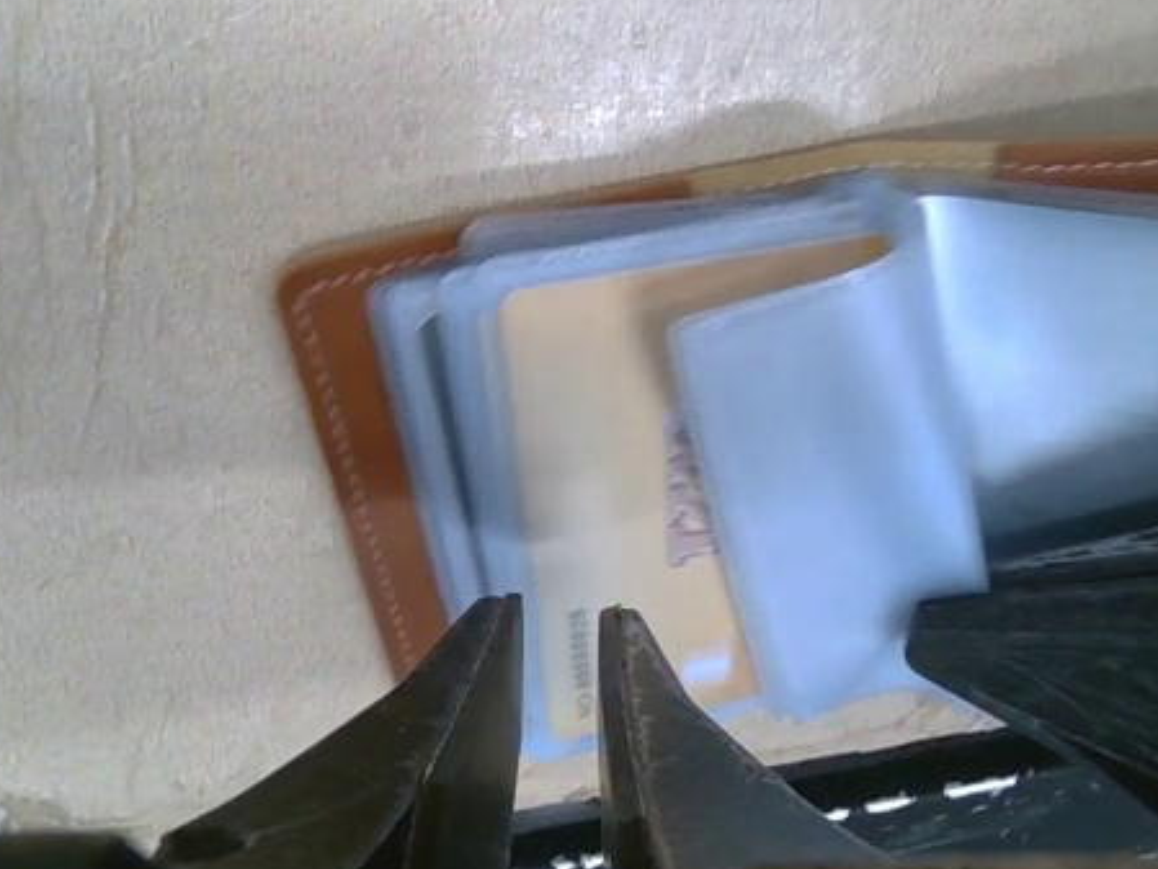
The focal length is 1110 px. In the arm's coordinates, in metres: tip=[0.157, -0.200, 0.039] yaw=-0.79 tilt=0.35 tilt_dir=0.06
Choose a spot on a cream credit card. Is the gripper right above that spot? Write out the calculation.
Cream credit card: at (620, 535)
Spot straight below the gripper: (524, 508)
Offset right in the image ≈ 0.015 m
Offset up in the image ≈ -0.006 m
Image right, in the arm's axes = (cos(yaw), sin(yaw)) = (cos(-0.79), sin(-0.79)) = (0.704, -0.710)
Image up, in the arm's axes = (-sin(yaw), cos(yaw)) = (0.710, 0.704)
Move = offset right · image right + offset up · image up = 0.015 · (0.704, -0.710) + (-0.006) · (0.710, 0.704) = (0.006, -0.015) m
Goal = tip + move = (0.157, -0.200) + (0.006, -0.015) = (0.163, -0.215) m
Length of the move = √(0.006² + (-0.015)²) = 0.016 m
Lined up (within 0.02 m)? 0.016 < 0.02, so yes
